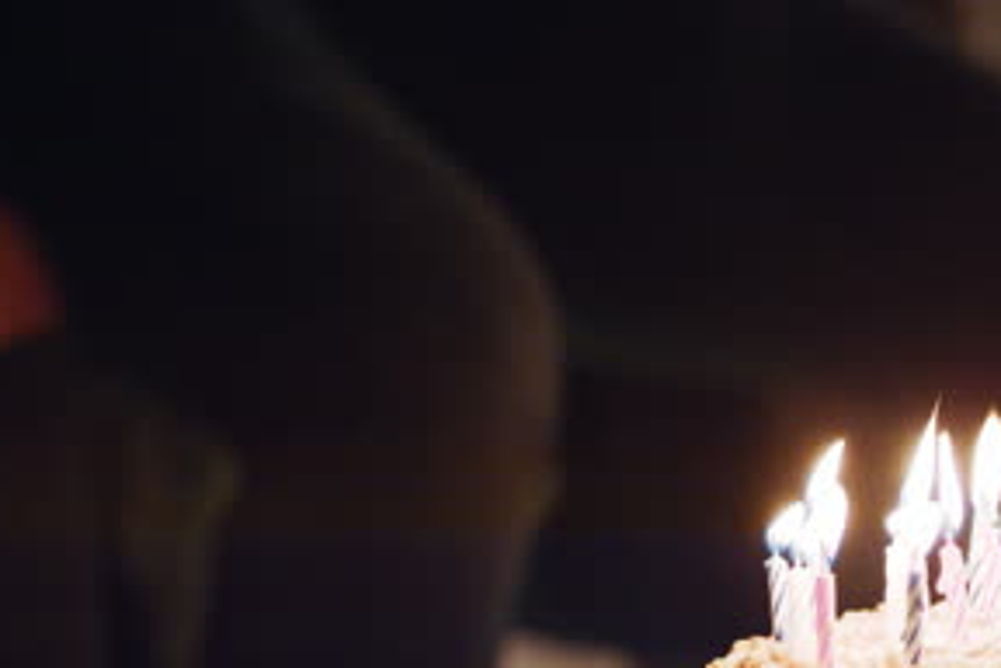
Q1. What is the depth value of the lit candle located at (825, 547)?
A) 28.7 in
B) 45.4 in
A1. A

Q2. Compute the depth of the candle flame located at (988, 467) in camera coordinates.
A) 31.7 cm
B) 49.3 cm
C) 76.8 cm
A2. C

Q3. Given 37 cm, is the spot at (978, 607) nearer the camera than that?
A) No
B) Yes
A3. A

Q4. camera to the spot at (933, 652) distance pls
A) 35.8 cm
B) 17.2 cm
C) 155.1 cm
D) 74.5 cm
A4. D

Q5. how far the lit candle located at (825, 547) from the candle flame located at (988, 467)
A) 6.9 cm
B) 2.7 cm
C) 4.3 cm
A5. A

